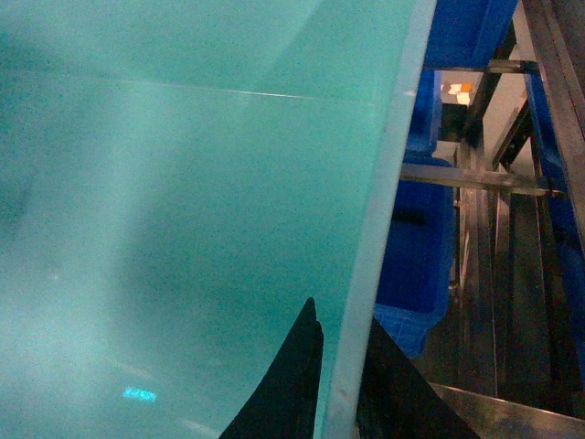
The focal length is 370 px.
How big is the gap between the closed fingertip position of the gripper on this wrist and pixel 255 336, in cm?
5.8

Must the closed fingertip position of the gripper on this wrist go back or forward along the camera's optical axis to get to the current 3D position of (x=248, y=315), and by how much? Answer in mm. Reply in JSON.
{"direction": "forward", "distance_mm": 51}

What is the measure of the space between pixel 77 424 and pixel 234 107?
155 millimetres

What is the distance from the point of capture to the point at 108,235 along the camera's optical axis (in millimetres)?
174

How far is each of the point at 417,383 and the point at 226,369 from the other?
0.319 ft

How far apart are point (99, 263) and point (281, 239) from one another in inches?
3.46

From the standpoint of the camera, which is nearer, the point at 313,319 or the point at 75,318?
the point at 313,319

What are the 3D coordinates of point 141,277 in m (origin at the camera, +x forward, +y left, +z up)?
(0.167, 0.072, -0.022)

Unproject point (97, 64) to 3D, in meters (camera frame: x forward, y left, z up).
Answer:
(0.181, 0.100, 0.081)

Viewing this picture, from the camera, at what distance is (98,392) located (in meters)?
0.16

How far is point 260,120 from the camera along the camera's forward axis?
0.17m

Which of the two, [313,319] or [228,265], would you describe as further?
[228,265]

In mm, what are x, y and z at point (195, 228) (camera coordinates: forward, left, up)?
(167, 47, 0)

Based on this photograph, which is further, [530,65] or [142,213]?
[530,65]

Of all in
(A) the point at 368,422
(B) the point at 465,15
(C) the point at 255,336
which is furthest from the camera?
(B) the point at 465,15

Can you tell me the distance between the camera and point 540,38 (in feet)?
1.64

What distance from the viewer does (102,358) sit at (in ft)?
0.53

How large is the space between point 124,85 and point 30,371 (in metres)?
0.14

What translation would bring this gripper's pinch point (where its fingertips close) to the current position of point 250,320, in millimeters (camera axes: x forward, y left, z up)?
(50, 29, -15)

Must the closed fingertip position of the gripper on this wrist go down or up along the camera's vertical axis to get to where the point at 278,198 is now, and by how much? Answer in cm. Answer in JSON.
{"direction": "up", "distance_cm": 3.6}

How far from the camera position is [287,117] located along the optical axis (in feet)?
0.55

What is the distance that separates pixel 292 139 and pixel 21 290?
147mm

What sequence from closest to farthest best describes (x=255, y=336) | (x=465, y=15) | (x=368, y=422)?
(x=368, y=422)
(x=255, y=336)
(x=465, y=15)

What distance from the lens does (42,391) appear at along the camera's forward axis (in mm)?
161

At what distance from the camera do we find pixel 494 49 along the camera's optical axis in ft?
1.44

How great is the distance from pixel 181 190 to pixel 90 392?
0.314 ft

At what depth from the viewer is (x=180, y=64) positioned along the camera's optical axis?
168 millimetres
